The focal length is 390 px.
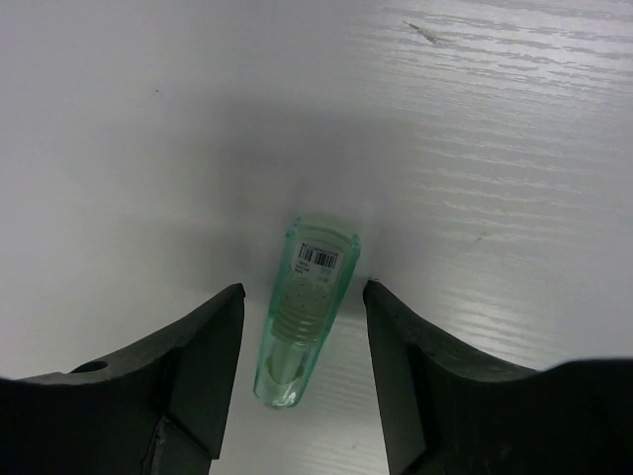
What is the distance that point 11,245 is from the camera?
172mm

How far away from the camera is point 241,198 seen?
150mm

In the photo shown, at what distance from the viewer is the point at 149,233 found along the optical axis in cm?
16.0

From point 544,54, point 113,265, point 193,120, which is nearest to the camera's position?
point 544,54

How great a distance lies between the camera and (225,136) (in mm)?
144

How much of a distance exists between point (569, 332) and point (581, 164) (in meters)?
0.064

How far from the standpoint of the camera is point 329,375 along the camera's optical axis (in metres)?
0.169

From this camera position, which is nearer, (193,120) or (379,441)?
(193,120)

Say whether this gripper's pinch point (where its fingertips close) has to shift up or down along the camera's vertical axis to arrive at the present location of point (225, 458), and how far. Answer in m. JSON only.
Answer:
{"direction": "down", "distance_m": 0.089}

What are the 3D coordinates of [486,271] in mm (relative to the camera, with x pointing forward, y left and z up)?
(146, -63, -12)

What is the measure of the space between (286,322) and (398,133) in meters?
0.079

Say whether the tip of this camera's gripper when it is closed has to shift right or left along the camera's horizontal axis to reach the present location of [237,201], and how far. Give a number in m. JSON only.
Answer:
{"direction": "left", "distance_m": 0.026}

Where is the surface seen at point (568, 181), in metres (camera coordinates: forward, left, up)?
(0.133, -0.086, 0.020)

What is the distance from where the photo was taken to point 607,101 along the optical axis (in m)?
0.124

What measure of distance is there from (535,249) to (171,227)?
5.50 inches

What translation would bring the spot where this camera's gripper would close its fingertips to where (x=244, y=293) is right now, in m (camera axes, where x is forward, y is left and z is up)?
(0.003, 0.023, -0.001)

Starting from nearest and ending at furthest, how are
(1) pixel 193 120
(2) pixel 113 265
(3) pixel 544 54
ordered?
(3) pixel 544 54 → (1) pixel 193 120 → (2) pixel 113 265

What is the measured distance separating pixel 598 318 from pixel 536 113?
81 mm

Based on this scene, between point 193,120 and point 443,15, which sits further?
point 193,120

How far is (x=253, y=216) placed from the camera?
15.2cm

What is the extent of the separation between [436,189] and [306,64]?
0.206 feet

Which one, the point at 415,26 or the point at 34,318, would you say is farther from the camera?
the point at 34,318

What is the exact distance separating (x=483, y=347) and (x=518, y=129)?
84mm

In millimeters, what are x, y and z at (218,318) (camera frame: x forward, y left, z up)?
(110, 28, -22)

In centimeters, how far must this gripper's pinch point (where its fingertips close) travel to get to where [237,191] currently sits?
4.6

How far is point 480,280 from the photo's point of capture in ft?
0.484

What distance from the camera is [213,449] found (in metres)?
0.104
